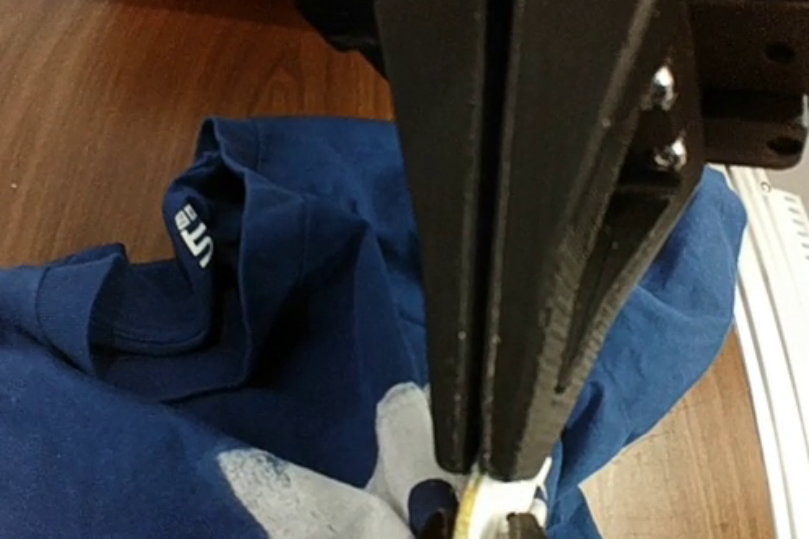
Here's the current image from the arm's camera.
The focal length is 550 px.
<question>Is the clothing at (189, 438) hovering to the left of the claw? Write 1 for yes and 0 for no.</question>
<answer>1</answer>
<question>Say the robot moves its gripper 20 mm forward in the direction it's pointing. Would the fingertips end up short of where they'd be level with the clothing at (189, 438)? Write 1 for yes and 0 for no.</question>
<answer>1</answer>
